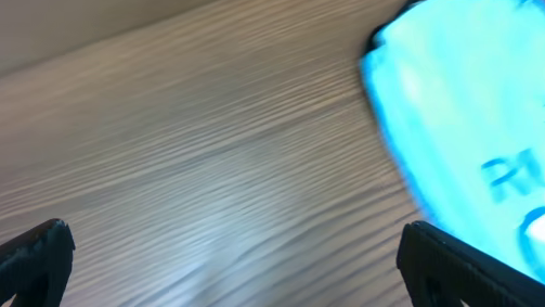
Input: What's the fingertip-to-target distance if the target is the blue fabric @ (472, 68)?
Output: about 322 mm
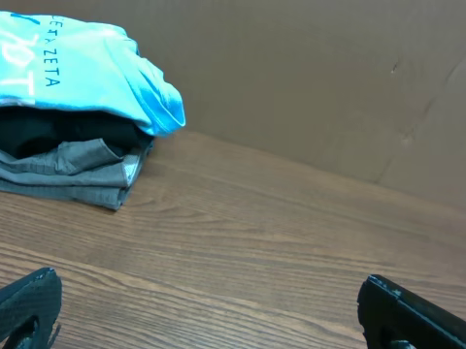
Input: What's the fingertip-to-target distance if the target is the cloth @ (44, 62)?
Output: about 346 mm
